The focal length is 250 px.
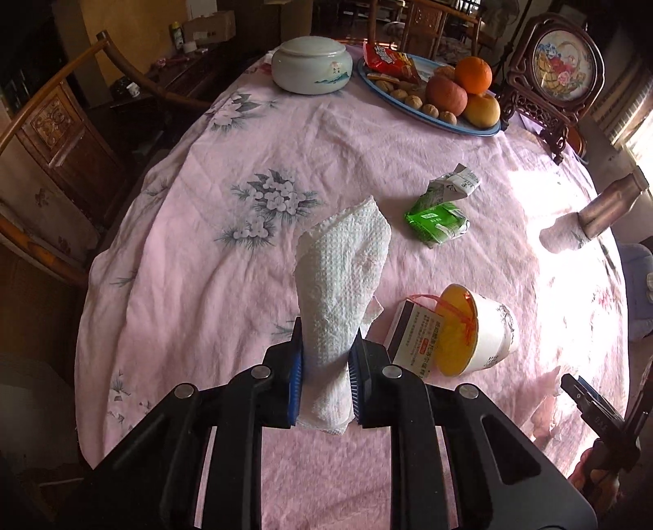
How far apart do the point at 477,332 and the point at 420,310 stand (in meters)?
0.056

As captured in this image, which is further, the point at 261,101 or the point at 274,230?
the point at 261,101

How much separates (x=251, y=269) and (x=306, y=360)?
0.148 metres

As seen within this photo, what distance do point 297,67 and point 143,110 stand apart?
1.378 metres

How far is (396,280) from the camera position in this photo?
23.6cm

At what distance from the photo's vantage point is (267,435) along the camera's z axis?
0.559 ft

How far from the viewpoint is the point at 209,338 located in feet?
0.649

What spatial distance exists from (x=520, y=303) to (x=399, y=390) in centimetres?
27.4

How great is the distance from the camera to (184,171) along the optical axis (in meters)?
0.241

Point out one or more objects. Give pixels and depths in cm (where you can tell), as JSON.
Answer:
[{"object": "lidded ceramic jar", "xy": [312, 65], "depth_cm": 29.5}, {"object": "small white box", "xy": [412, 338], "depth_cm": 19.6}, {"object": "white paper towel", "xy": [342, 261], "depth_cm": 9.1}, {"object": "paper cup", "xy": [485, 330], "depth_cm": 16.6}, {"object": "pink tablecloth", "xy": [196, 252], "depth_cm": 22.5}, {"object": "framed ornament", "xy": [563, 65]}]

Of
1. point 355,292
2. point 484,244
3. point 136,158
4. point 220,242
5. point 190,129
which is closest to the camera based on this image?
point 355,292

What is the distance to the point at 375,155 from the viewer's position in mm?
296

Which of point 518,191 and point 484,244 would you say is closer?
point 484,244

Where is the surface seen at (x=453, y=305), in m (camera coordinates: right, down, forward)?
(0.109, 0.038, 0.196)

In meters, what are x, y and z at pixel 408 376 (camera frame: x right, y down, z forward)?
(0.027, 0.038, 0.074)

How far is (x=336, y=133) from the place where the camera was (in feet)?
1.016

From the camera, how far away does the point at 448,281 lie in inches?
9.48

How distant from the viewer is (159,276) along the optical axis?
20.0 centimetres
